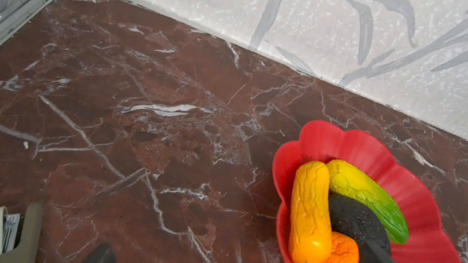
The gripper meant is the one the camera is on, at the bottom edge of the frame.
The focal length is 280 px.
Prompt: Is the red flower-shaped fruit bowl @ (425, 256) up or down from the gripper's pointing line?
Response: Down

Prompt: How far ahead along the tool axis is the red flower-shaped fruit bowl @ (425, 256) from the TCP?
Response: Approx. 7 inches

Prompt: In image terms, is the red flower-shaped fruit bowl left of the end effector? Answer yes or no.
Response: No

